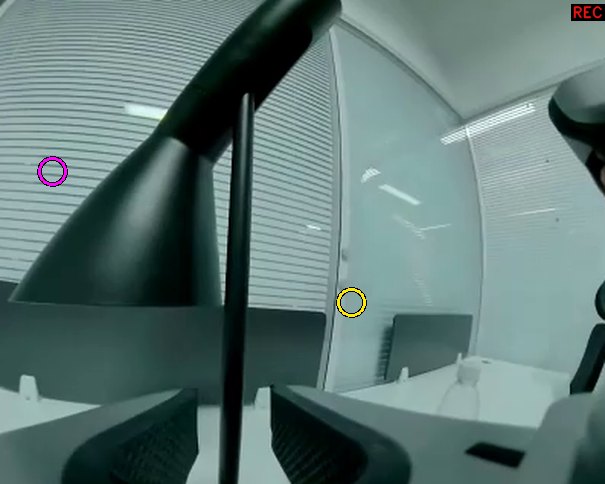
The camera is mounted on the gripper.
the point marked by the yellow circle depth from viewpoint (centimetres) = 69.6
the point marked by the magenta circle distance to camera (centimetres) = 30.3
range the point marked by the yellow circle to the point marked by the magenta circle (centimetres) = 84.8
